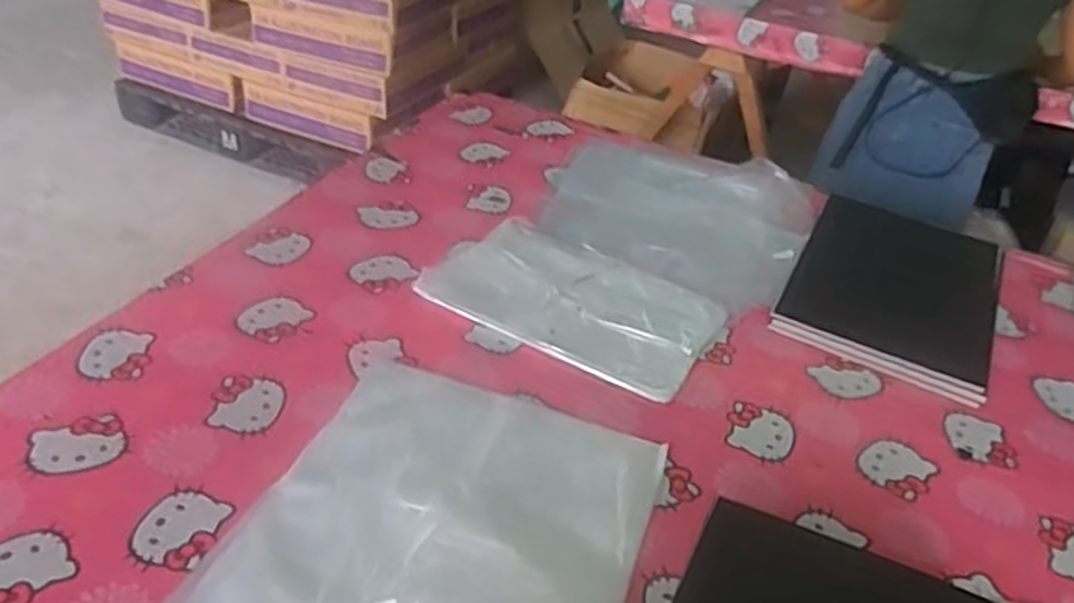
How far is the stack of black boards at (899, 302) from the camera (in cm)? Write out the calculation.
Edge pixels: (799, 256), (995, 330)
Real size ≈ 27.8 cm
Size in pixels = √((995 - 799)² + (330 - 256)²) = 210 px
Focal length ≈ 850 px
Depth = focal length · real size / size in pixels = 850 · 27.8 / 210 = 112.5 cm
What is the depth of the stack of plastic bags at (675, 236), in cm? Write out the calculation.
Edge pixels: (548, 170), (791, 274)
Real size ≈ 40.2 cm
Size in pixels = √((791 - 548)² + (274 - 170)²) = 264 px
Depth = focal length · real size / size in pixels = 850 · 40.2 / 264 = 129.4 cm
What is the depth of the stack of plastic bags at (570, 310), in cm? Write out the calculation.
Edge pixels: (451, 250), (699, 357)
Real size ≈ 33.1 cm
Size in pixels = √((699 - 451)² + (357 - 250)²) = 270 px
Depth = focal length · real size / size in pixels = 850 · 33.1 / 270 = 104.2 cm
